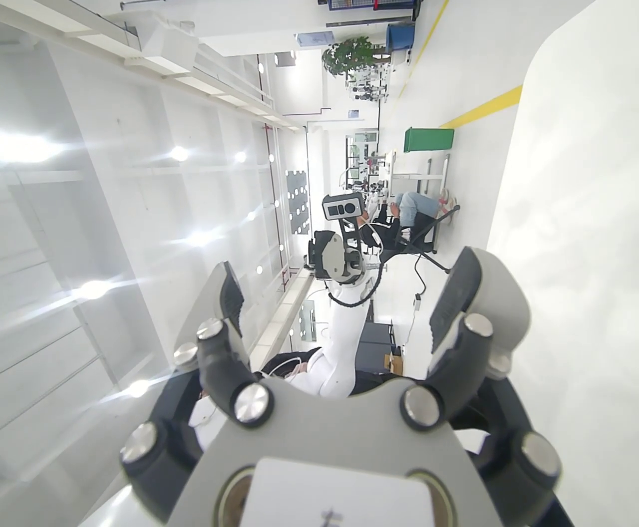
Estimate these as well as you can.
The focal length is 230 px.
Query: Can you tell how far the spot at pixel (356,108) is from the camera? Answer in m.
Result: About 6.8 m
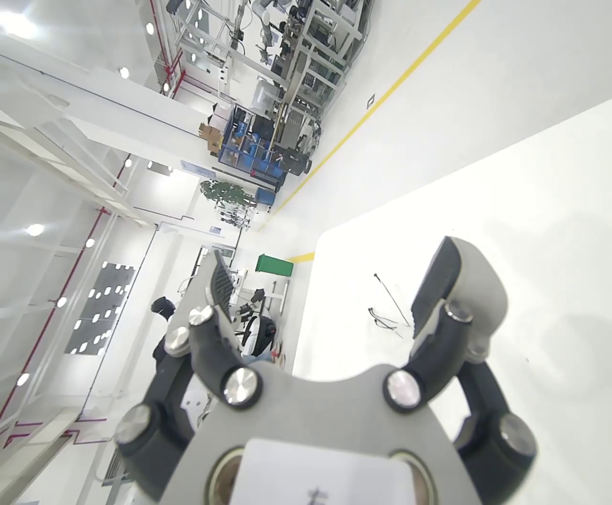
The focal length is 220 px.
Query: Can you tell how far the spot at pixel (562,345) is from the camera? Answer in m.
Result: About 0.2 m
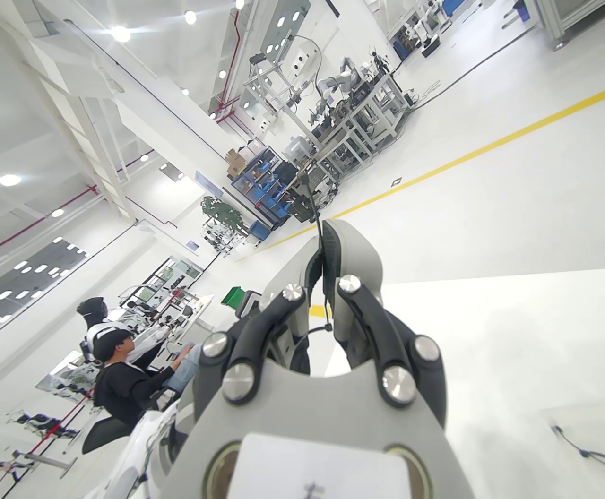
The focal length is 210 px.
Query: Can you tell how far the spot at pixel (167,245) is from the camera? Answer in m.
Result: About 6.4 m
